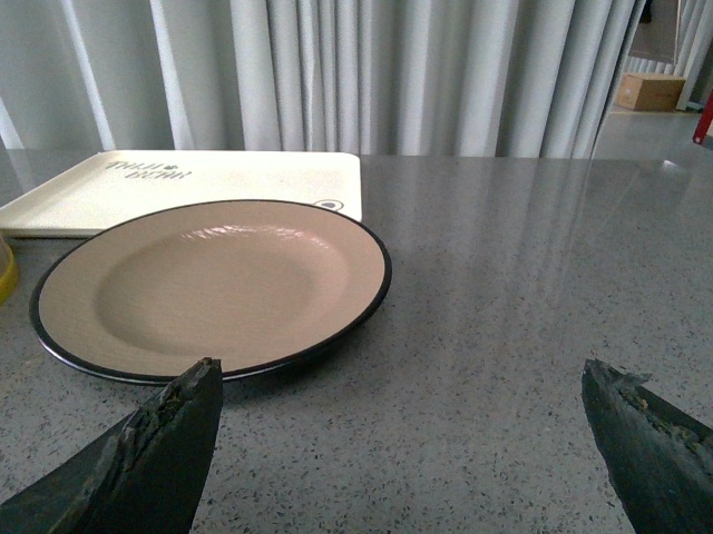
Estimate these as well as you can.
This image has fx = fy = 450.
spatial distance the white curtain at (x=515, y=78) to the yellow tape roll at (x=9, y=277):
68.7 cm.
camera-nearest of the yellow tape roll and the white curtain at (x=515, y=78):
The yellow tape roll.
